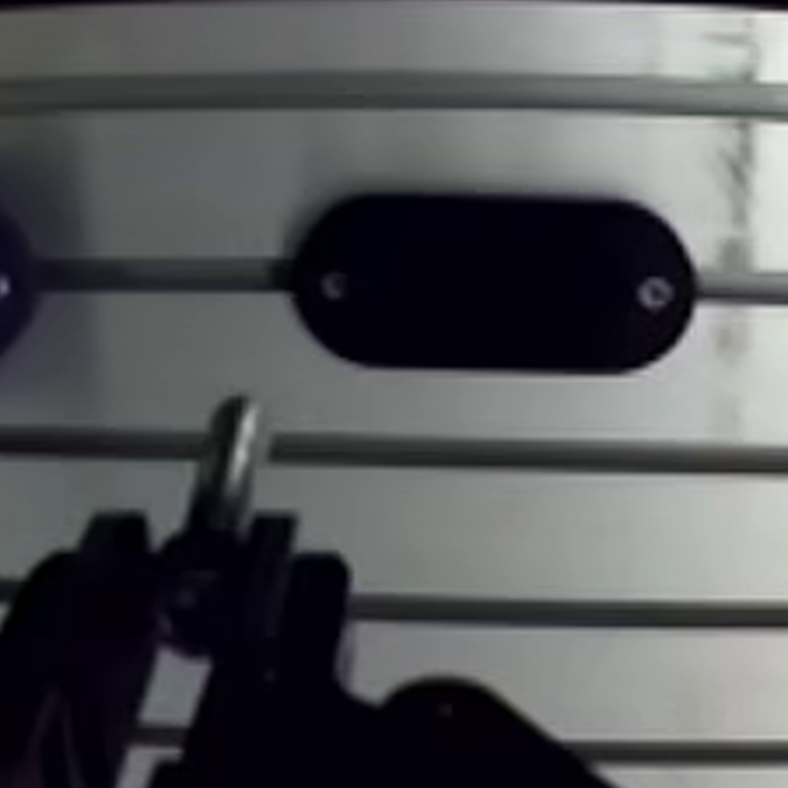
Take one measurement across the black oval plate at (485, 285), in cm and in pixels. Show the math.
Physical span ~ 4.5 cm
Opposite edges: (482, 368), (487, 193)
Span in the image = sqrt((487 - 482)**2 + (368 - 193)**2) = 175 px
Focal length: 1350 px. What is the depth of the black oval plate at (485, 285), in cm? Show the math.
Distance = focal length * physical span / span in the image = 1350 * 4.5 / 175 = 34.7 cm
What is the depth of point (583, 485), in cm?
37.4
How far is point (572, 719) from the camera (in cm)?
40.4
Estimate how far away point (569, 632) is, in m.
0.39
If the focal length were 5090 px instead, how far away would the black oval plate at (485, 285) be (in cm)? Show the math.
Distance = focal length * physical span / span in the image = 5090 * 4.5 / 175 = 130.9 cm
